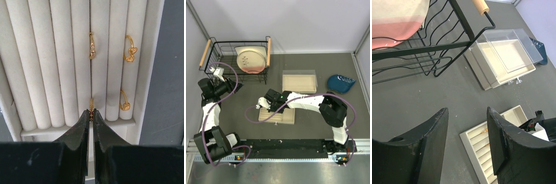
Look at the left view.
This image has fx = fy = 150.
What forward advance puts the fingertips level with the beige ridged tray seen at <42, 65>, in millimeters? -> It's 22 millimeters.
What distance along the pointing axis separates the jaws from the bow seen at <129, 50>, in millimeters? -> Approximately 24 millimeters.
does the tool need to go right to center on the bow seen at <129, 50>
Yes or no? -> Yes.
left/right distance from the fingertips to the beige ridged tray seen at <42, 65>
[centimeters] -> About 4 centimeters to the left, I think.
